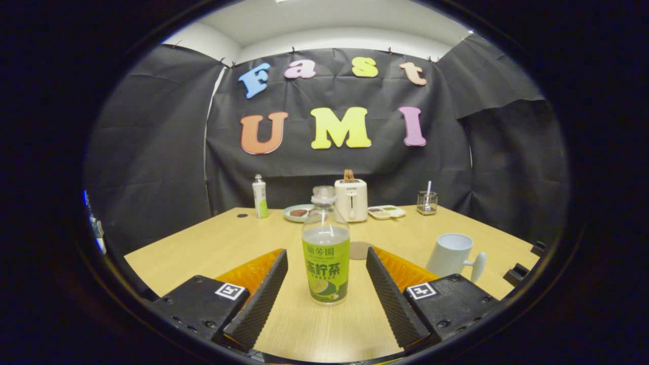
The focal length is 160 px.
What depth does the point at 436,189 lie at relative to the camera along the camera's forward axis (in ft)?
2.700

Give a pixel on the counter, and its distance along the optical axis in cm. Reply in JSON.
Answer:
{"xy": [202, 248], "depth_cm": 29.9}

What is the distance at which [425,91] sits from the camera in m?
0.763

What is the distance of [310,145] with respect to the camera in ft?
2.796

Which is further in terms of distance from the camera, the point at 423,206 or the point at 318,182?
the point at 318,182

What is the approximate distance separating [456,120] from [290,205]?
1.238 meters

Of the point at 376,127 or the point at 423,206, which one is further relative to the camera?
the point at 376,127

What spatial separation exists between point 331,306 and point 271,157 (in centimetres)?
84.3

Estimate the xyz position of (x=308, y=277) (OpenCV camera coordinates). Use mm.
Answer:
(-28, 143, 188)

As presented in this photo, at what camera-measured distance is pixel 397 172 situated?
0.836m

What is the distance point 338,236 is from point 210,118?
1.099m

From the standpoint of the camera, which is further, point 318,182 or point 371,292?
point 318,182

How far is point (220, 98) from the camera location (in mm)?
740

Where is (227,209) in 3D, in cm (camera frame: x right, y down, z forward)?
(-62.1, 16.4, 84.8)

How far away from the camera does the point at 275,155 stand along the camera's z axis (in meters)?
0.853

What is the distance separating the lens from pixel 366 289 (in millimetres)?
216

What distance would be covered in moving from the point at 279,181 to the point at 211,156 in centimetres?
48.6

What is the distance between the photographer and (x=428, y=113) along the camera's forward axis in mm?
781
